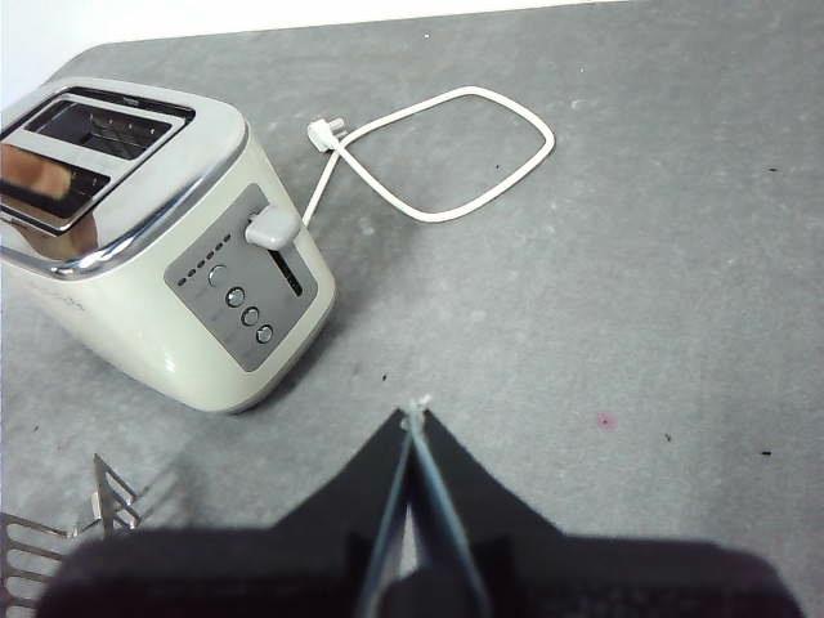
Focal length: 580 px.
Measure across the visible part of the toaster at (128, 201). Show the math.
Physical size ≈ 28.2 cm
Edges: (14, 106), (305, 347)
Size in pixels = √((305 - 14)² + (347 - 106)²) = 378 px
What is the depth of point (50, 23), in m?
0.968
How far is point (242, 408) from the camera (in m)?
0.430
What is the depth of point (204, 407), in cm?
42.0
